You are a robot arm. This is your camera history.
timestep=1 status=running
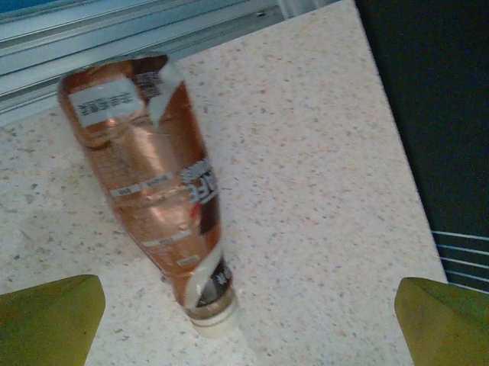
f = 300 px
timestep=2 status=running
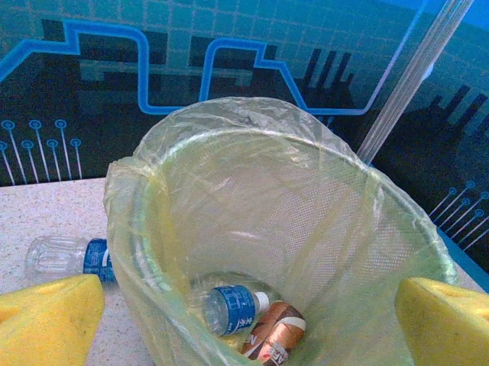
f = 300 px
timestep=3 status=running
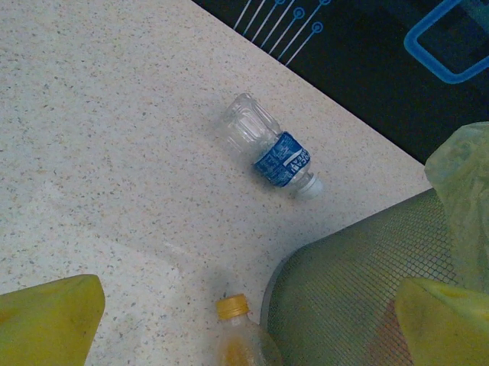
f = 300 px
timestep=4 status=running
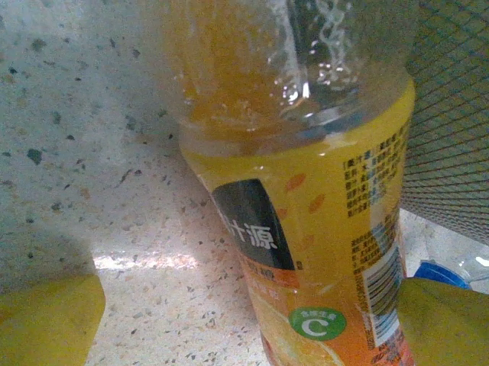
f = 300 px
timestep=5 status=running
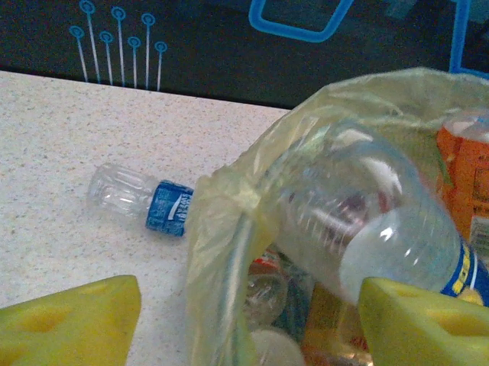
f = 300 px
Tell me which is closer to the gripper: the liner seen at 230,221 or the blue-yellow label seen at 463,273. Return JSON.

{"result": "liner"}

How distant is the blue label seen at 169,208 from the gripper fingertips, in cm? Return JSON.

{"result_cm": 27.4}

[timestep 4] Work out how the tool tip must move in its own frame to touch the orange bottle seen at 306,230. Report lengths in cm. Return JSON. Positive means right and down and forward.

{"right_cm": 1.3, "down_cm": -3.1, "forward_cm": -1.0}

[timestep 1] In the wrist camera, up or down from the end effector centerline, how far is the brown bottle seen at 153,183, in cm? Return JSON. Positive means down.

{"down_cm": -1.2}

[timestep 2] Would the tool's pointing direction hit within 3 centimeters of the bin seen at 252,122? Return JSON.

{"result": true}

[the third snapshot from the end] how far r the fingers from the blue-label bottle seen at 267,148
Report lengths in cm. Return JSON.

{"result_cm": 28.6}

